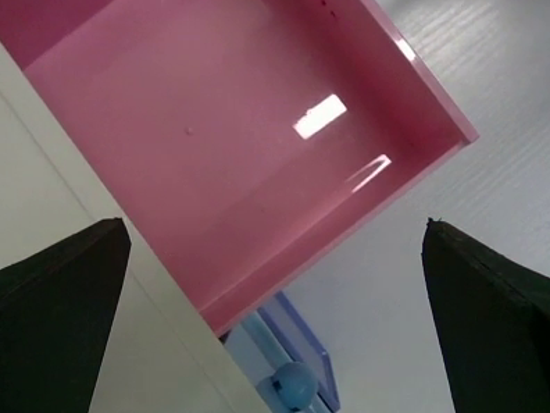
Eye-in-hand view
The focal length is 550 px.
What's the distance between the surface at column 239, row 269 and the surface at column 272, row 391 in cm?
6.1 cm
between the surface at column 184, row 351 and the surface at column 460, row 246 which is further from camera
the surface at column 184, row 351
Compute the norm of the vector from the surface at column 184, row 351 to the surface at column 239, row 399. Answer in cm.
2.5 cm
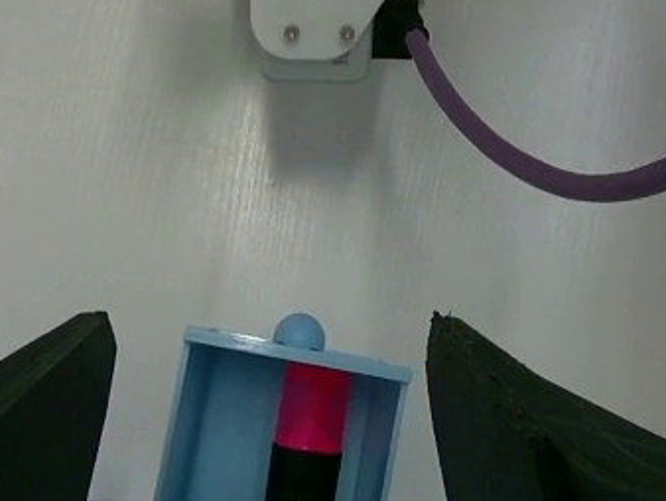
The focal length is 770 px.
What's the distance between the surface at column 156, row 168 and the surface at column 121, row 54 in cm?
6.4 cm
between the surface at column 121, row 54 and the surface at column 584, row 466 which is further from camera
the surface at column 121, row 54
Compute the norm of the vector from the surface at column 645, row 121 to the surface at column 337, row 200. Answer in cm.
17.0 cm
